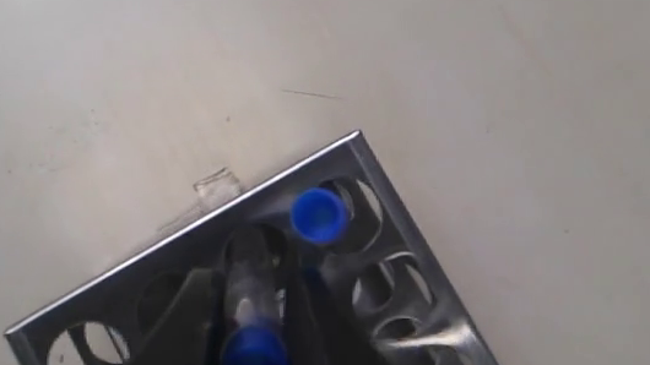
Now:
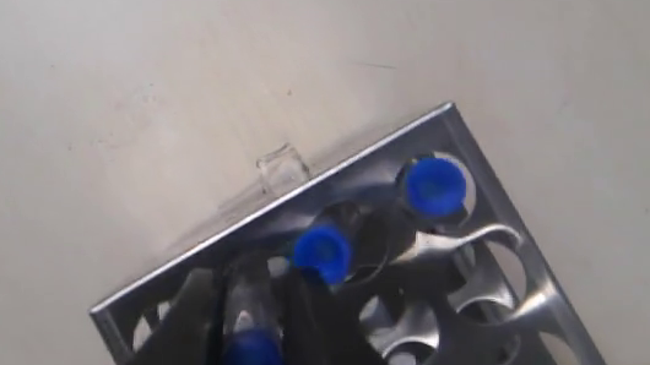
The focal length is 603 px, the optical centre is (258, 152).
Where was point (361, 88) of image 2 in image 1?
[296, 115]
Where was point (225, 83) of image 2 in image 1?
[164, 109]
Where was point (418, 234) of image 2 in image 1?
[327, 256]
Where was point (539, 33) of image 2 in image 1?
[464, 64]
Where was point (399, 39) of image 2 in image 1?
[332, 68]
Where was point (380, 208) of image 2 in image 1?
[292, 231]
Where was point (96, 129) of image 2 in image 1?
[36, 152]
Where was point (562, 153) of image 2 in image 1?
[486, 178]
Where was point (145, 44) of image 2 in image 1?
[86, 70]
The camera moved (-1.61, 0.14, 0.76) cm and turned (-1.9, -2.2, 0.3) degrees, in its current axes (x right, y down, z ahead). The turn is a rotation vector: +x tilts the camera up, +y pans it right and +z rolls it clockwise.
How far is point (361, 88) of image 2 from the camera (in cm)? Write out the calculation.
Match in image 1: (296, 115)
Lens distortion: small
Corrected for the turn = (296, 115) rotated by (1.9, 2.2, -0.3) degrees = (319, 94)
Shift in x = 319 - 361 = -42 px
Pixels from centre = 319 - 258 = 61 px
Depth = (focal length * move right - pixels from centre * move ahead) / shift = (603 * (-1.61) - 61 * 0.76) / (-42) = (-970.83 - 46.36) / (-42) = -1017.19 / (-42) = 24.2 cm
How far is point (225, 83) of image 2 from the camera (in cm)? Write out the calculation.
Match in image 1: (164, 109)
Lens distortion: small
Corrected for the turn = (164, 109) rotated by (1.9, 2.2, -0.3) degrees = (187, 90)
Shift in x = 187 - 225 = -38 px
Pixels from centre = 187 - 258 = -71 px
Depth = (focal length * move right - pixels from centre * move ahead) / shift = (603 * (-1.61) - (-71) * 0.76) / (-38) = (-970.83 - (-53.96)) / (-38) = -916.87 / (-38) = 24.1 cm
